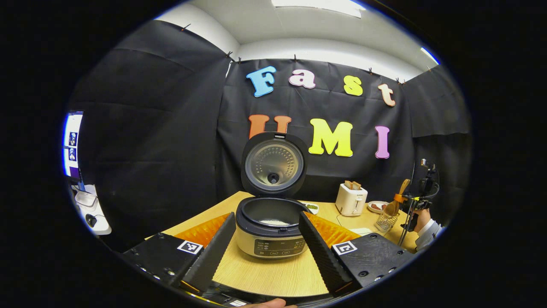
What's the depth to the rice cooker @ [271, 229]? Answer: 10 inches
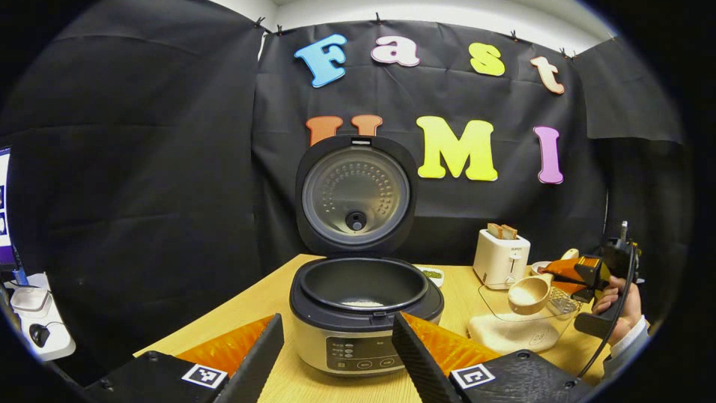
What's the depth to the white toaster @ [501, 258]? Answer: 21 inches
